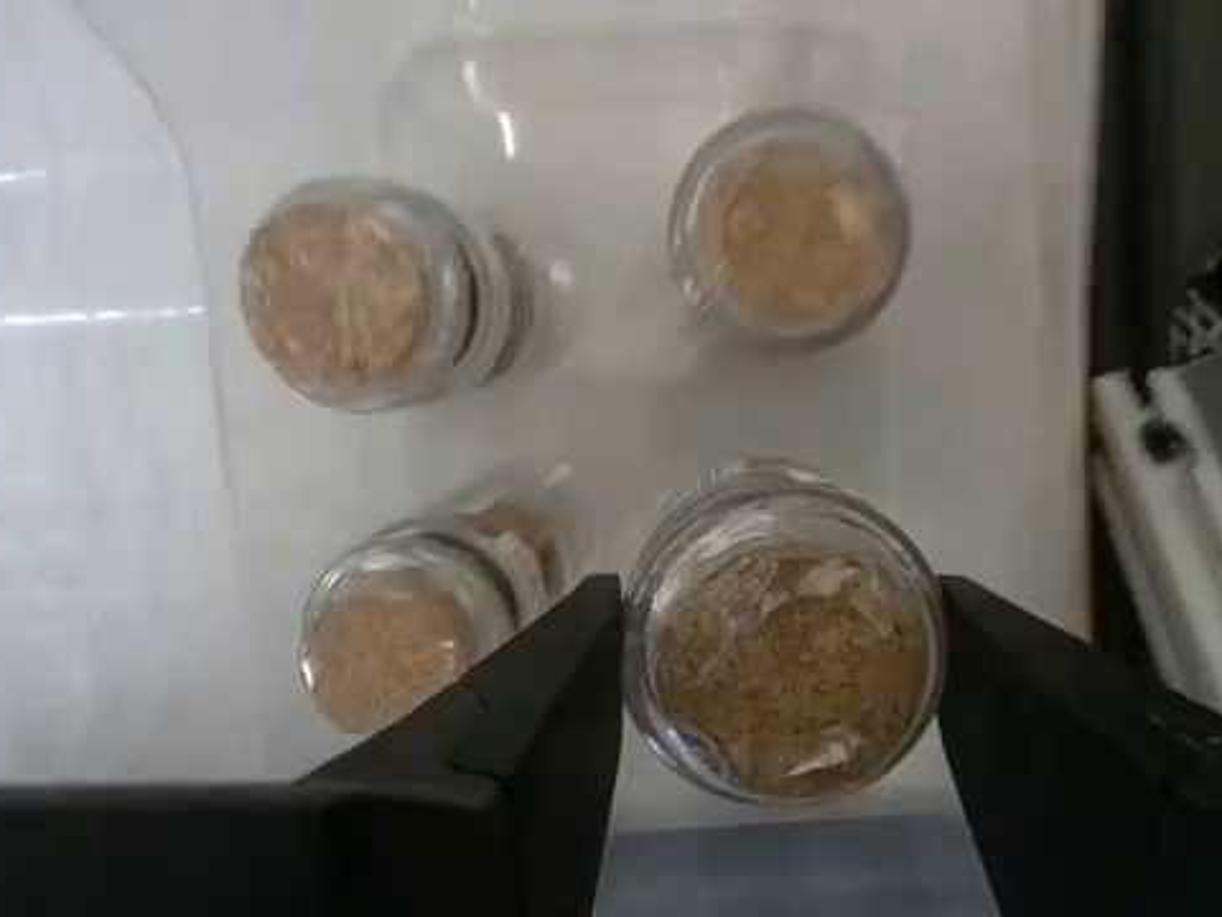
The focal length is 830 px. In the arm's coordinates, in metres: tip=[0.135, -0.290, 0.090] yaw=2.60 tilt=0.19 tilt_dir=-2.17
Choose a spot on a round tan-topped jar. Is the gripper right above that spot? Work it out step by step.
Round tan-topped jar: at (780, 655)
Spot straight below the gripper: (780, 611)
Offset right in the image ~ -0.002 m
Offset up in the image ~ 0.001 m
Image right, in the arm's axes = (cos(yaw), sin(yaw)) = (cos(2.60), sin(2.60)) = (-0.857, 0.516)
Image up, in the arm's axes = (-sin(yaw), cos(yaw)) = (-0.516, -0.857)
Move = offset right * image right + offset up * image up = -0.002 * (-0.857, 0.516) + 0.001 * (-0.516, -0.857) = (0.001, -0.002) m
Goal = tip + move = (0.135, -0.290) + (0.001, -0.002) = (0.136, -0.292) m
Length of the move = sqrt(0.001**2 + (-0.002)**2) = 0.002 m
Lined up (within 0.02 m)? 0.002 < 0.02, so yes
